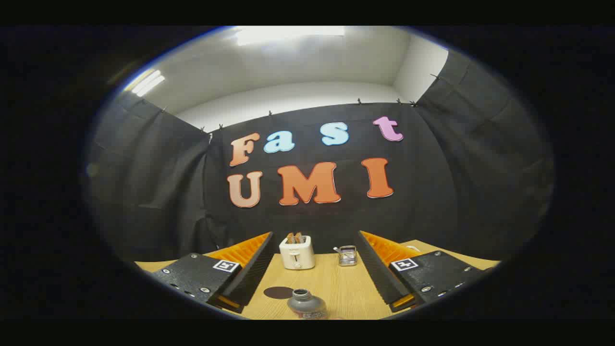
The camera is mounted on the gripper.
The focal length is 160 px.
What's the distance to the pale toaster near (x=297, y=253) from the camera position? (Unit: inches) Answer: 21.4 inches
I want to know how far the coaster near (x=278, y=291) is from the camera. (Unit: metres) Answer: 0.378 metres
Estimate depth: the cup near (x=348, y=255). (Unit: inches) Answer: 22.6 inches
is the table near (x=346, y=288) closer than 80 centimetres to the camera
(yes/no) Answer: yes
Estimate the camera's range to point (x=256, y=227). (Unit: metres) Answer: 0.889 metres
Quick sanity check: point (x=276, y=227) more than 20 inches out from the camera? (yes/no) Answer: yes
